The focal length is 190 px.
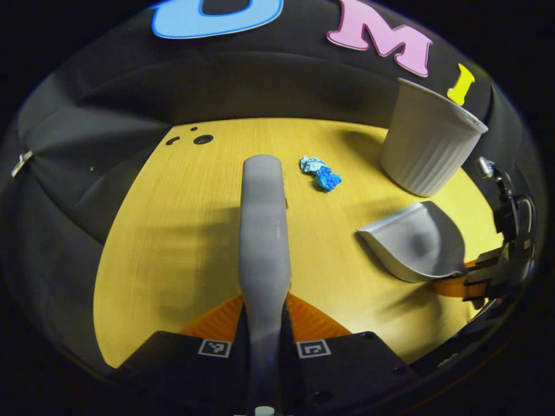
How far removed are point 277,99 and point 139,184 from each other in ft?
1.52

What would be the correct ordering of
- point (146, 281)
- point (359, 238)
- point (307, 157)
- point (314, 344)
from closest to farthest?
point (314, 344), point (146, 281), point (359, 238), point (307, 157)

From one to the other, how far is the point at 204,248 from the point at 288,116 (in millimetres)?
522

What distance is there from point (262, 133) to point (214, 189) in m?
0.26

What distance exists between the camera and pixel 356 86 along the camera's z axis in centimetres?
40.8

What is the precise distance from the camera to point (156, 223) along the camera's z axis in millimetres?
274

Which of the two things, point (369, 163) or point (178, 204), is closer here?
point (178, 204)

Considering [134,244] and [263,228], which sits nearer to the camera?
[263,228]

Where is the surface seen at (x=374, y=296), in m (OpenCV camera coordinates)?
(0.141, 0.142, 0.210)

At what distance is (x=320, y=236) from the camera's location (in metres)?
0.28

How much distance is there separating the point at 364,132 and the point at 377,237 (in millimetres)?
460

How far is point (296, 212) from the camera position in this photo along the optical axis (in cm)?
30.3

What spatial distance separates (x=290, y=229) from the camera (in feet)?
0.93

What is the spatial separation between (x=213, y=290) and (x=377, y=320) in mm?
234

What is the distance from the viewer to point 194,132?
0.49 meters

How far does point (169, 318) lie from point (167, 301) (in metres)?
0.03

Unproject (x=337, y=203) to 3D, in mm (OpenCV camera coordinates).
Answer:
(109, -10, 321)

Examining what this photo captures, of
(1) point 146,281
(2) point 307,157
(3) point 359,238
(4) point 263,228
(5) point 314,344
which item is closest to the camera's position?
(5) point 314,344

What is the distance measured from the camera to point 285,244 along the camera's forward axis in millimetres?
122

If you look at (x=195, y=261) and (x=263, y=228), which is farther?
(x=195, y=261)

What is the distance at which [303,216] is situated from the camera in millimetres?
299

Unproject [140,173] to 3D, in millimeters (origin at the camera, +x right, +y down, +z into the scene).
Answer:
(-343, -103, 365)

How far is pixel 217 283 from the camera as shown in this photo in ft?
0.72
